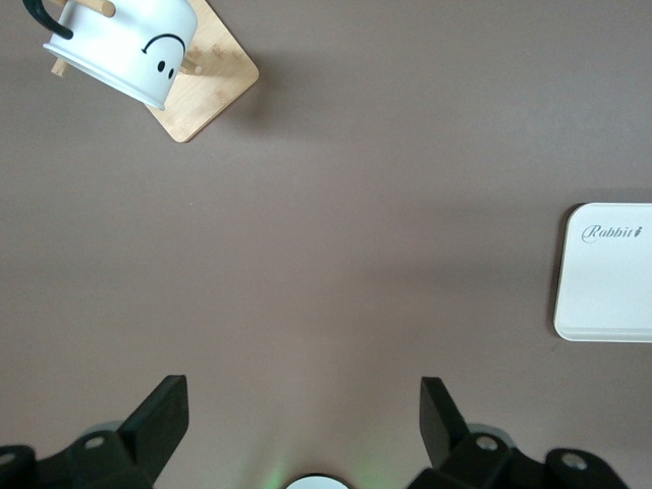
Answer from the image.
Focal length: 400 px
fingers-to-cup vertical offset, tool frame (millimetres; positive means down):
-201
jaw tips to the cup forward along the gripper's axis (millimetres):
151
the cup side-to-side offset from the fingertips (millimetres; use signs: + is left):
139
